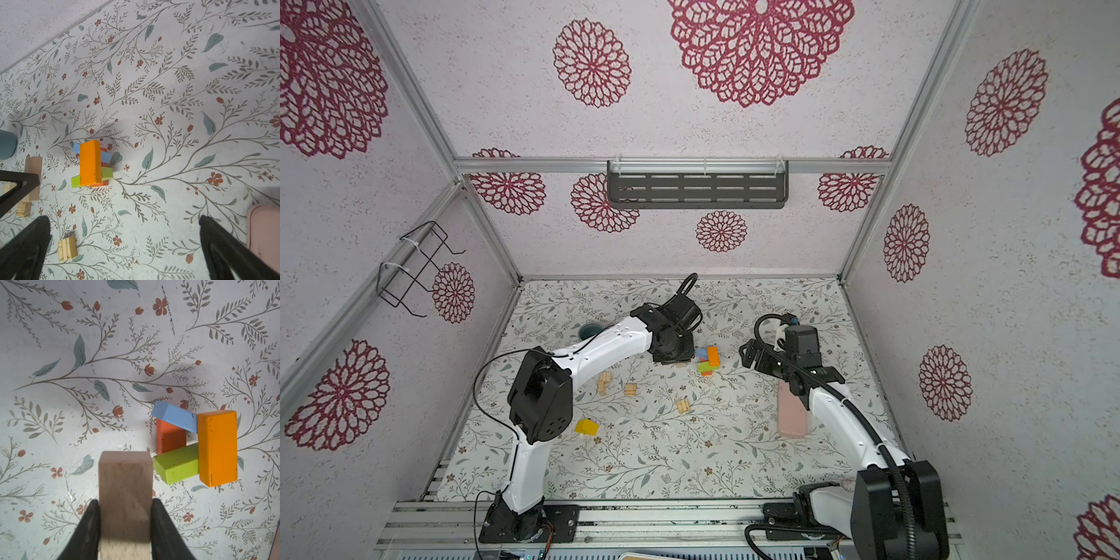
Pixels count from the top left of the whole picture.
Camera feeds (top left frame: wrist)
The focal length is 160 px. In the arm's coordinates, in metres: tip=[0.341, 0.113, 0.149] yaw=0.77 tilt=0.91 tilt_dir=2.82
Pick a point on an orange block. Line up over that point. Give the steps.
Orange block: pixel (93, 165)
Going straight down, the gripper lands at: (176, 205)
Error right in the picture ≈ -0.093 m
Error up in the picture ≈ 0.049 m
Picture right, in the arm's axes = (cos(yaw), sin(yaw)) = (cos(0.77), sin(0.77)) = (0.718, 0.696)
Picture up, in the arm's axes = (-sin(yaw), cos(yaw)) = (-0.696, 0.718)
Move = error right · picture right + error up · picture up = -0.093 · (0.718, 0.696) + 0.049 · (-0.696, 0.718) = (-0.101, -0.030) m
Goal = tip + move = (0.341, 0.113) + (-0.101, -0.030) = (0.240, 0.083) m
Distance to move = √((-0.101)² + (-0.030)²) = 0.105 m
Already lined up (within 0.02 m)? 0.105 ≥ 0.02, so no
